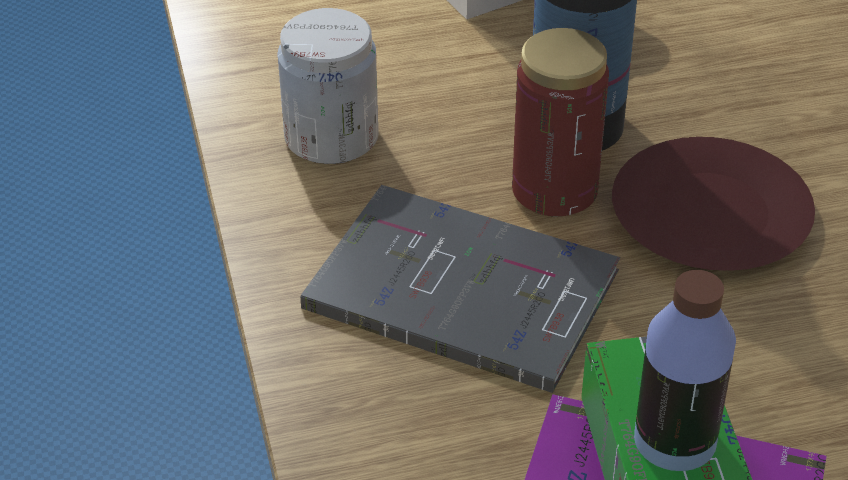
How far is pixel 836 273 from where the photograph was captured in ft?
4.406

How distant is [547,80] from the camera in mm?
1296

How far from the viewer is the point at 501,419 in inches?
48.33

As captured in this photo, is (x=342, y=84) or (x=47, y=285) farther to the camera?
(x=47, y=285)

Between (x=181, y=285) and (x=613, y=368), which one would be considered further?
(x=181, y=285)

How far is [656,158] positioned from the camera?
4.702 feet

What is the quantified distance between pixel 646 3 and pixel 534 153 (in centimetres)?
35.3

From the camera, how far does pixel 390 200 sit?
54.72 inches

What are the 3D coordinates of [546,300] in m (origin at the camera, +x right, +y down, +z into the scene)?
(0.099, 0.049, 1.300)

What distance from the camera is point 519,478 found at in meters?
1.186

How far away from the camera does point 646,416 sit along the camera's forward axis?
1056 millimetres

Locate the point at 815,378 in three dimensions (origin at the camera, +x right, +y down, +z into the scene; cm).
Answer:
(30.6, 10.8, 125.7)

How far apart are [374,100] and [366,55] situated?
0.053 m

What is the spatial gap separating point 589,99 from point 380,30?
0.353 meters

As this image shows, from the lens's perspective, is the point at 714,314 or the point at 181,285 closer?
the point at 714,314

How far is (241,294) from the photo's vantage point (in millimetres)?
1327

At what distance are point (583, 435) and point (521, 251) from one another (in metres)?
0.218
